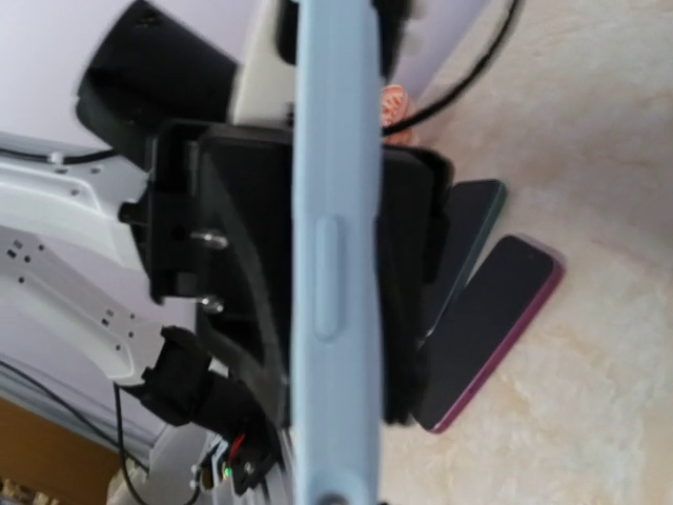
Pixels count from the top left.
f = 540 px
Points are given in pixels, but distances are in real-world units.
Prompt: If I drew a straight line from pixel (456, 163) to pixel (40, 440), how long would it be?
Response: 154.6 centimeters

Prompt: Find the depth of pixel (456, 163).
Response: 52.7 centimeters

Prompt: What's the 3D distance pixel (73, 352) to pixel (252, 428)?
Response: 35.9 centimeters

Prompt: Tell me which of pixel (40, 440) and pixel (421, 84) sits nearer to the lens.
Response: Pixel (421, 84)

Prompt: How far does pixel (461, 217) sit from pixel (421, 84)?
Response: 34.2 centimeters

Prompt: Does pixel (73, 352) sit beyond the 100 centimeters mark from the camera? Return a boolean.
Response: False

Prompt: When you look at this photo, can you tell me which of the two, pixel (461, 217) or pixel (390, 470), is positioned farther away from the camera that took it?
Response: Pixel (461, 217)

